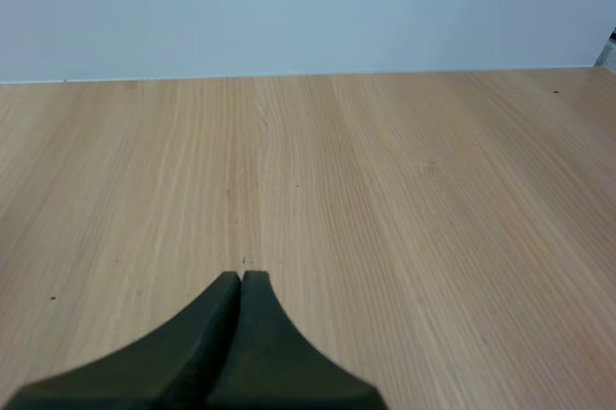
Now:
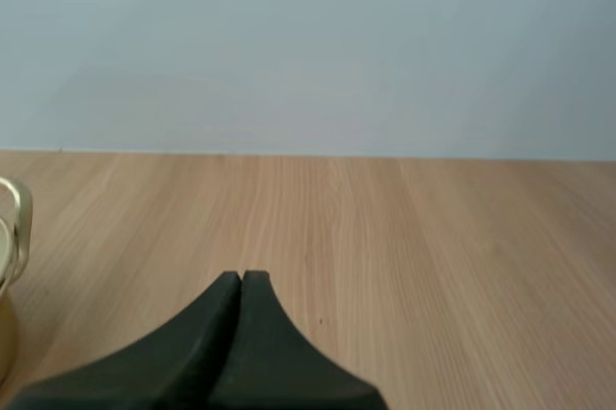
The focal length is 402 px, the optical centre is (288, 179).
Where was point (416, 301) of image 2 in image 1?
[346, 228]
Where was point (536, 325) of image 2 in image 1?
[468, 243]
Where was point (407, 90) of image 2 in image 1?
out of view
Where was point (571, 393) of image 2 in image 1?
[497, 307]
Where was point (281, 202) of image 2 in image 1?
[201, 131]
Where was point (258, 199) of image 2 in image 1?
[175, 129]
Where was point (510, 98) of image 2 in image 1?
[447, 2]
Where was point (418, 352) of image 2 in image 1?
[347, 283]
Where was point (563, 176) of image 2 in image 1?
[498, 86]
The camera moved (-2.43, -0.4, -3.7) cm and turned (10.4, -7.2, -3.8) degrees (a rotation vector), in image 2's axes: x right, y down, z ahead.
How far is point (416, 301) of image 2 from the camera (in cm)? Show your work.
Match in image 1: (346, 228)
Lens distortion: small
With the camera's turn undone = (346, 228) rotated by (-10.4, 7.2, 3.8) degrees = (396, 313)
Shift in x = 396 − 416 = -20 px
Pixels from centre = 396 − 288 = 108 px
Depth = (focal length × move right − pixels from centre × move ahead) / shift = (402 × (-2.43) − 108 × (-3.7)) / (-20) = (-976.86 − (-399.6)) / (-20) = -577.26 / (-20) = 28.9 cm
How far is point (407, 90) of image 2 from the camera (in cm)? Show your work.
Match in image 1: out of view, so can't triangulate
Depth by eye ≈ 44.6 cm
